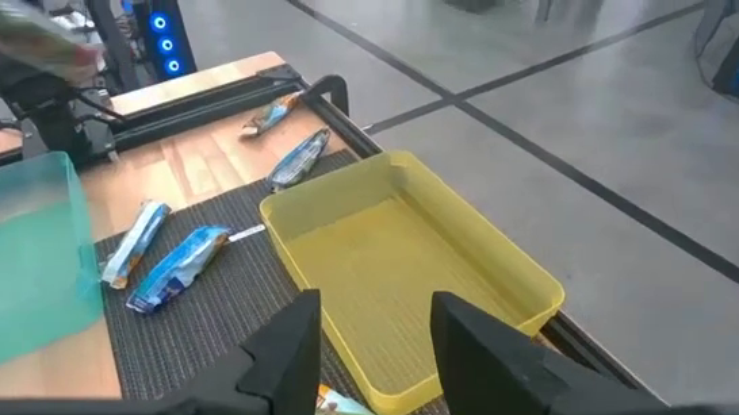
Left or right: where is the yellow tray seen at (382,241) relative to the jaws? Right
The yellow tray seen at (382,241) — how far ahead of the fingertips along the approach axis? 0.373 m
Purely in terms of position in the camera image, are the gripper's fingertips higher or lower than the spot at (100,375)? Higher
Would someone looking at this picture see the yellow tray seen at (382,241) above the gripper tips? Yes
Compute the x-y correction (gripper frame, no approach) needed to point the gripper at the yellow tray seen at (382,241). Right 0.042 m / down 0.121 m
